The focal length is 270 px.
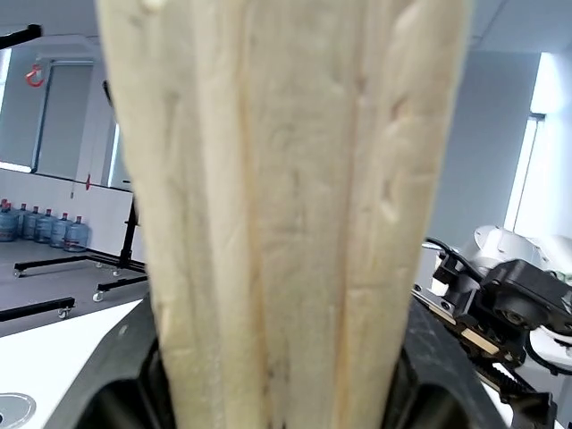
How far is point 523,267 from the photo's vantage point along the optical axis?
18.5 centimetres

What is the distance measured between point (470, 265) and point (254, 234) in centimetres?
24.9

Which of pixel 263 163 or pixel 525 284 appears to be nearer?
pixel 263 163

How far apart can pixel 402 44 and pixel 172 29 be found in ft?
0.107

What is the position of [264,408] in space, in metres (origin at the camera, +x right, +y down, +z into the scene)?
(-0.004, 0.038, 0.059)

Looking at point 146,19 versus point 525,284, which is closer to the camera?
point 146,19

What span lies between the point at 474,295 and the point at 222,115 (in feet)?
0.744

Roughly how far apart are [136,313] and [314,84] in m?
0.064

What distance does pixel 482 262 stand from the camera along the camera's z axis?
240 millimetres

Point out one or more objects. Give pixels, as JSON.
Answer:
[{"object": "leg", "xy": [278, 214]}]

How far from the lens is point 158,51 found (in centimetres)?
3.9

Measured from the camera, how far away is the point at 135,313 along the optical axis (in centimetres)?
6.7

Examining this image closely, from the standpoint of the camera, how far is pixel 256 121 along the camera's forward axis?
0.042 m

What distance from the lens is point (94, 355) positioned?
5.7cm

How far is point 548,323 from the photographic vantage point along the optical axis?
0.580 ft

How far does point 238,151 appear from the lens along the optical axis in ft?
0.142

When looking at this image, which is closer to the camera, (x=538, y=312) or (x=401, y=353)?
(x=401, y=353)

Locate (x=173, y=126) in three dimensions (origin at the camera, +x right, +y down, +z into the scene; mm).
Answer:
(-17, -17, 42)
